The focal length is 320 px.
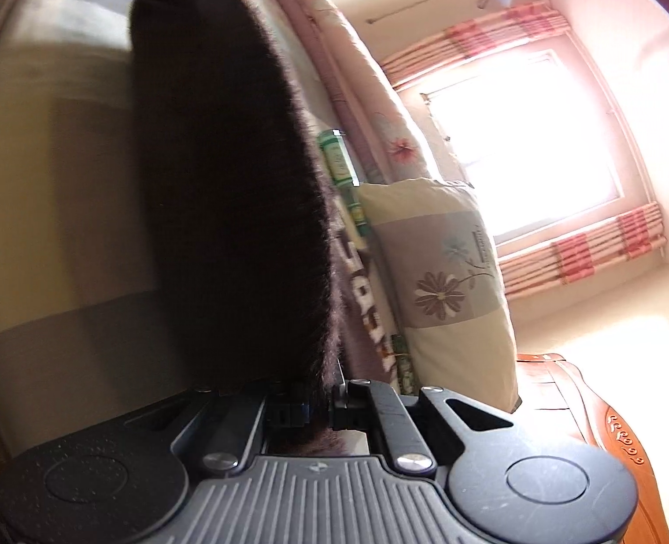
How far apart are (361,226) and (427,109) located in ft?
7.285

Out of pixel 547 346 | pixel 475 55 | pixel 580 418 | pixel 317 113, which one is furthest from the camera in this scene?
pixel 475 55

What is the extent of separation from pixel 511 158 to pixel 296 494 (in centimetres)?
283.8

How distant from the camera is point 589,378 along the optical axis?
114.1 centimetres

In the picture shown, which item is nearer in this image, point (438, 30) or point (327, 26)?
point (327, 26)

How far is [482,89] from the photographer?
7.380ft

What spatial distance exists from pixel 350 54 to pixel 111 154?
38.81 inches

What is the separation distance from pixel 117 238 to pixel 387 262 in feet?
1.915

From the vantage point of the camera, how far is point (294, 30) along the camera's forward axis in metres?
0.958

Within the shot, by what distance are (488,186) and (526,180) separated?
0.339 metres

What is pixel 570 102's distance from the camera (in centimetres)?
197.6

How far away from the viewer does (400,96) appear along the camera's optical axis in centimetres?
240.6

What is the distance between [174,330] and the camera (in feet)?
0.603

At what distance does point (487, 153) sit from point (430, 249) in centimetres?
218.9

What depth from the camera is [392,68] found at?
7.491 feet

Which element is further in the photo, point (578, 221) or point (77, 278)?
point (578, 221)

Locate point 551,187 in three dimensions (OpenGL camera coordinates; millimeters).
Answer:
(1763, 707, -2191)

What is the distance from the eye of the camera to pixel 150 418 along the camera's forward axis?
0.067m

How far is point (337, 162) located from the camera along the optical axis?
653 mm

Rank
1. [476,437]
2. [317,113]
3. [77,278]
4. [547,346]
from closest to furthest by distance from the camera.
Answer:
[476,437] → [77,278] → [317,113] → [547,346]

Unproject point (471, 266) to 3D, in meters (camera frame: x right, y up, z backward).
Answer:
(0.299, 0.014, -0.678)

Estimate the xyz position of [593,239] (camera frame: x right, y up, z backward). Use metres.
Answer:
(1.974, 0.280, -1.927)

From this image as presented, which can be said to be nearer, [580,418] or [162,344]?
[162,344]
